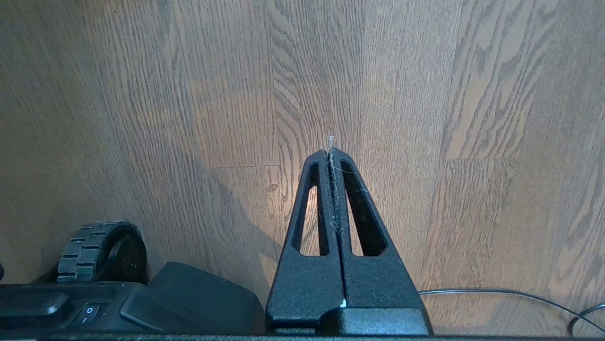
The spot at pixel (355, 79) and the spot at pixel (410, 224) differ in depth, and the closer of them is the spot at pixel (355, 79).
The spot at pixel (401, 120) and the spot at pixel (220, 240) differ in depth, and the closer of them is the spot at pixel (401, 120).
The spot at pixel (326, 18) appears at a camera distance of 39.6 centimeters.
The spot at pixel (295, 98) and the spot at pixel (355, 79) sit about 8.9 centimeters from each other.
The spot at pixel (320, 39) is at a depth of 40.6 centimeters.
